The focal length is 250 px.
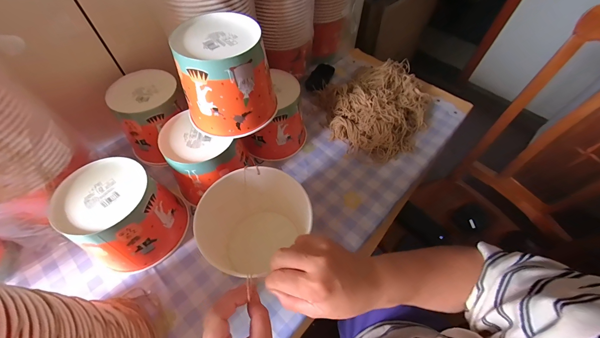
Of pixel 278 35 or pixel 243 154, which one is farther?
pixel 278 35

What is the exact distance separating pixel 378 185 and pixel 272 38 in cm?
39.1

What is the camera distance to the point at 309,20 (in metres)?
0.56

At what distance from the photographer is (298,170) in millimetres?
567

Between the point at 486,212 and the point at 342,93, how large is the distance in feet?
2.18

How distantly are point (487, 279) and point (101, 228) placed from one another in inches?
19.72

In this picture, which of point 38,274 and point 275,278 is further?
point 38,274

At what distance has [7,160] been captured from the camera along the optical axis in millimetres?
327

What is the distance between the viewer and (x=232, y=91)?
372 millimetres

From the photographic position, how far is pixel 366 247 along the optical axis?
0.61m

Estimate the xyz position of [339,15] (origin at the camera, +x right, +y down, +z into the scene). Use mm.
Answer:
(103, -403, 664)

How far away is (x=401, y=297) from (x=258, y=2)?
1.838 ft

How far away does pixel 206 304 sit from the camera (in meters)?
0.41

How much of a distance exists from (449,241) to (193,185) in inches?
28.88

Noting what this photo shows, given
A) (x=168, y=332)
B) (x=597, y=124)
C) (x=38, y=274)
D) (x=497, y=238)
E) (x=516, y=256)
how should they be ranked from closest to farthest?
(x=516, y=256) → (x=168, y=332) → (x=38, y=274) → (x=597, y=124) → (x=497, y=238)

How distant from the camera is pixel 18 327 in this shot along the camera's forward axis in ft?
0.68

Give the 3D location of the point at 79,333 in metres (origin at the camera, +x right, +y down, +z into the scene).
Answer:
(-0.227, 0.169, 0.260)

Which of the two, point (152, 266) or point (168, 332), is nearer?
point (168, 332)

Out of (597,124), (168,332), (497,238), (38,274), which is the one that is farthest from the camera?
(497,238)

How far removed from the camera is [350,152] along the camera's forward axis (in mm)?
594

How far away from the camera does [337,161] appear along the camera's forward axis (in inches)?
22.80

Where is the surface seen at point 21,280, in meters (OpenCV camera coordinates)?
(-0.472, 0.189, 0.429)

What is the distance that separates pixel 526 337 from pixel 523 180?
809 mm
